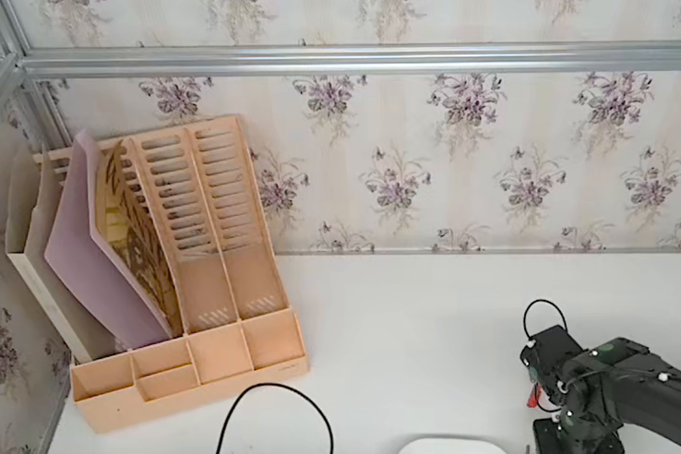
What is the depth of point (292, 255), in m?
1.264
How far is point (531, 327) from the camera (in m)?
0.799
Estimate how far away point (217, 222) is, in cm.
116.2
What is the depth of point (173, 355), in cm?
98.9
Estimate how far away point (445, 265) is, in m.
1.258
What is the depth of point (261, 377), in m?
1.030
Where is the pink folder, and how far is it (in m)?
(122, 310), 0.935 m
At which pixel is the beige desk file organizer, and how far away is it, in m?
(185, 205), 1.120 m
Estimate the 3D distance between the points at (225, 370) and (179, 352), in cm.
7.2
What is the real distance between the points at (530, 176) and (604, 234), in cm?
20.0
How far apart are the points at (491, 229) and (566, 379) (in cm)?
58.9
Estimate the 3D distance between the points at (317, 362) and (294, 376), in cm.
5.8
